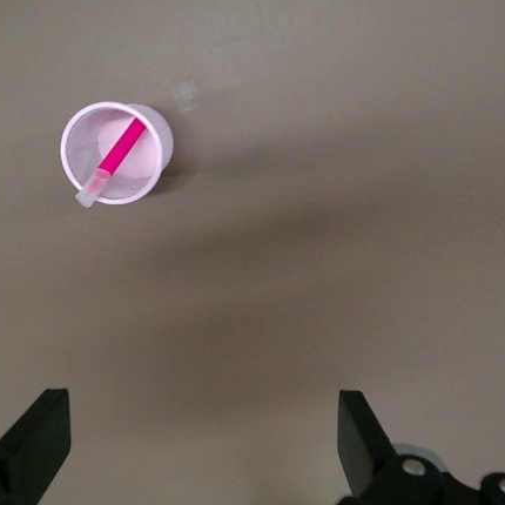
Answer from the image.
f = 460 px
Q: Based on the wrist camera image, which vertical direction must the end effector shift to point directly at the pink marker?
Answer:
up
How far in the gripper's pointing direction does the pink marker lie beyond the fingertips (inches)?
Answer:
9.2 inches
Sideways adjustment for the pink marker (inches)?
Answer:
left by 4.7 inches
